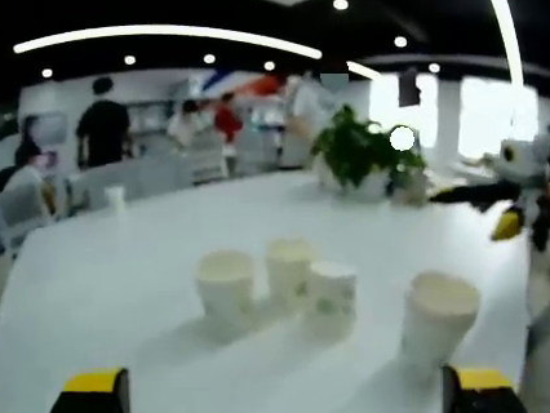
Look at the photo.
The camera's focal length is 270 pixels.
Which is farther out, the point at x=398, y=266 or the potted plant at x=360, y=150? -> The potted plant at x=360, y=150
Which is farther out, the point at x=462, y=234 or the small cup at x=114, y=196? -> The small cup at x=114, y=196
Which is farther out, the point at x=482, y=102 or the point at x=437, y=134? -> The point at x=437, y=134
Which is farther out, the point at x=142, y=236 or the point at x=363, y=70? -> The point at x=363, y=70
